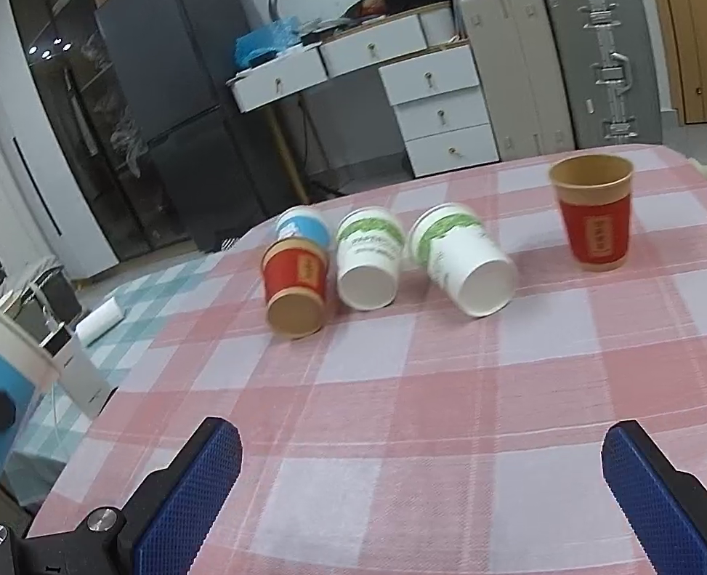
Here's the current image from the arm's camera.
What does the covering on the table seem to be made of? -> Woven fabric
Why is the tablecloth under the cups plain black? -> It isn't plain black; it has a pink and white checked pattern.
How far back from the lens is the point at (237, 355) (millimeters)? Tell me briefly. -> Roughly 446mm from the viewpoint.
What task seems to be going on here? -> The gripper seems to be about to pick up or arrange the paper cups on the table.
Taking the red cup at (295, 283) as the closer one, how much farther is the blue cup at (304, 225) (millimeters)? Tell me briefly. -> Around 100mm, I think.
